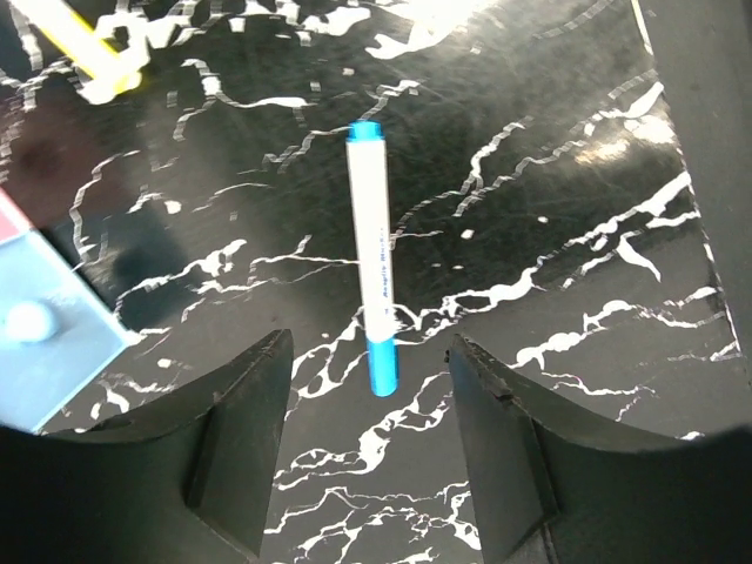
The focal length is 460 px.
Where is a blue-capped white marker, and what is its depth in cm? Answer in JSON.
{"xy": [367, 147], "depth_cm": 17.5}
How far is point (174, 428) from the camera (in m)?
0.073
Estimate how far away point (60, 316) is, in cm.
21.6
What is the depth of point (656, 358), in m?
0.197
